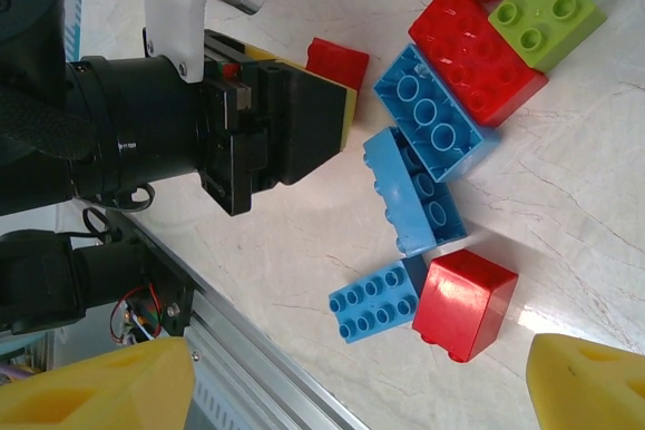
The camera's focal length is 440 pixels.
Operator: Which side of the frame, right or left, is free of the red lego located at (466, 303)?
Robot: left
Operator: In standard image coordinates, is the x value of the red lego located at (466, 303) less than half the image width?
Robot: no
